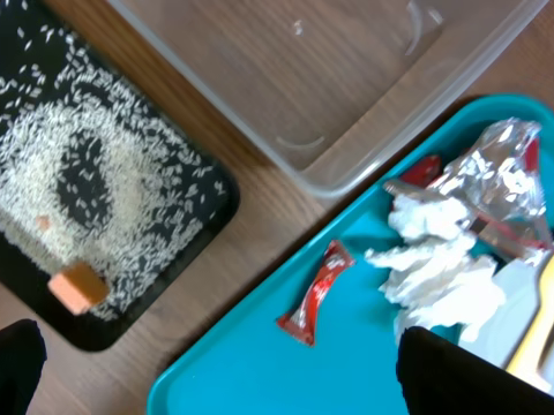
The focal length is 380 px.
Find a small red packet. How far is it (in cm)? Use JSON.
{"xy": [296, 323], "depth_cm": 30.2}
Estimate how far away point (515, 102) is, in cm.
27.6
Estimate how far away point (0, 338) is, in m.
0.079
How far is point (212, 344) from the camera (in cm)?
32.8
